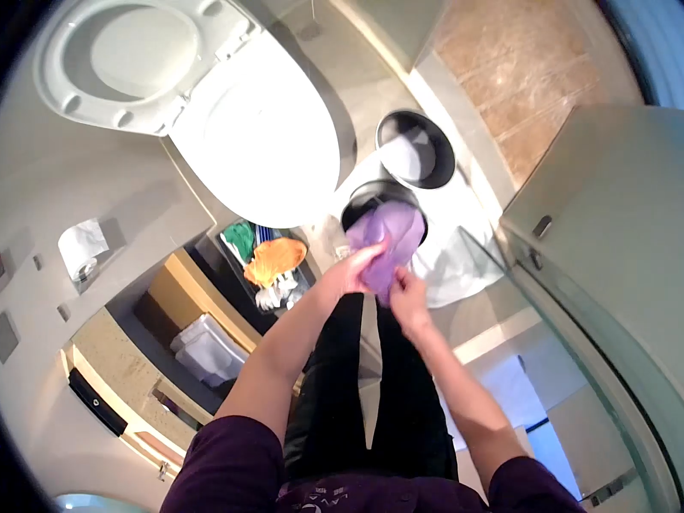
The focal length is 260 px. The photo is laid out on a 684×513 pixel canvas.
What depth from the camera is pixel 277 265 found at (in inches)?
35.88

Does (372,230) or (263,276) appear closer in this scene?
(372,230)

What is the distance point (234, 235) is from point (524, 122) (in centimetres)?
122.0

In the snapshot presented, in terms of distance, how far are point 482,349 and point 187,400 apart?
4.524ft

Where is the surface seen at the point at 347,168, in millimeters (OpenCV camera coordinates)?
(14, -323, 929)

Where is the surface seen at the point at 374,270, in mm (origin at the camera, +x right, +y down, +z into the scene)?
(60, 26, 483)

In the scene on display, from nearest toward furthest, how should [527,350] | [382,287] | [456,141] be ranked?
1. [382,287]
2. [456,141]
3. [527,350]

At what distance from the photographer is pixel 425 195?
894mm

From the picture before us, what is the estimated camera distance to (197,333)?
0.843m

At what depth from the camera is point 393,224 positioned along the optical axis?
1.809 feet

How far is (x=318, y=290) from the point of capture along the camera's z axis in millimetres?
451

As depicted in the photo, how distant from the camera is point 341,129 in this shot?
85.6 centimetres

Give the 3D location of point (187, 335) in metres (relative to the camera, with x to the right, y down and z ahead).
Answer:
(-0.605, 0.298, 0.855)

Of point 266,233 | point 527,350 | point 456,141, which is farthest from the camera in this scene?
point 527,350

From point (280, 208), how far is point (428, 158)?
58.0 centimetres

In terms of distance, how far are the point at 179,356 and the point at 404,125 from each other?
4.057ft

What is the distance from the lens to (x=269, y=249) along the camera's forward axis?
903mm

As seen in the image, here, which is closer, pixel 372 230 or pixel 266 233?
pixel 372 230

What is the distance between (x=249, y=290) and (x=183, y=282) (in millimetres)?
311

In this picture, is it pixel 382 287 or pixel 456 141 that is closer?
pixel 382 287

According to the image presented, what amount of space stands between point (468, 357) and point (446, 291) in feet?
1.763

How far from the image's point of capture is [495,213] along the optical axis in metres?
0.890

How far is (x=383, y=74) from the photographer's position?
73.7 cm
